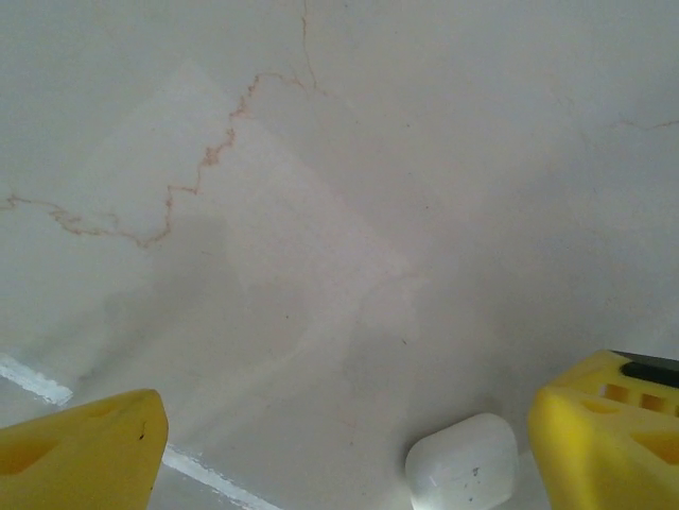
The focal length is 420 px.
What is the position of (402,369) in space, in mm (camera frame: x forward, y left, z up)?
(202, -30, -56)

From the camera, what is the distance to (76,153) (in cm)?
15.3

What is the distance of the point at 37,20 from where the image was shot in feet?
0.486

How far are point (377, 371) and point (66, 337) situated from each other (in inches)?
5.10

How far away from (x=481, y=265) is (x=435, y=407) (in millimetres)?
76

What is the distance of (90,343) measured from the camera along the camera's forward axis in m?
0.157

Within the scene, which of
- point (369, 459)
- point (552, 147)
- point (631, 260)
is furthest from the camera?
point (631, 260)

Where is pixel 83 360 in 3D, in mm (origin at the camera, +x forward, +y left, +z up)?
(156, 97, -40)

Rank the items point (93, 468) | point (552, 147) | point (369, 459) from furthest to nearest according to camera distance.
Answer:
point (552, 147) > point (369, 459) > point (93, 468)

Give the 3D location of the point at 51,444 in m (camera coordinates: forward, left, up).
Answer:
(0.068, 0.047, -0.031)

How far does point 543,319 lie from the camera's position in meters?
0.232

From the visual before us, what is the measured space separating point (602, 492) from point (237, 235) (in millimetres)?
144

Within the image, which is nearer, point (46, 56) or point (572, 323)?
point (46, 56)

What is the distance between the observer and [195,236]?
0.168 meters

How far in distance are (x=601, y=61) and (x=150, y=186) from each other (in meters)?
0.256

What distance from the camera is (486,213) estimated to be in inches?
8.53

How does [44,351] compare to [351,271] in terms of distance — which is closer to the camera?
[44,351]

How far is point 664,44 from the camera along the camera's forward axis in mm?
260

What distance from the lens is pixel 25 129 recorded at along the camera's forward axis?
0.148 m

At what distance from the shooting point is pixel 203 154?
6.63 inches

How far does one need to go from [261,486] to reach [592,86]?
275 mm

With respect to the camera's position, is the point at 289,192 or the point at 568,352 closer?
the point at 289,192

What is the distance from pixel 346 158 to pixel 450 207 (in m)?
0.059
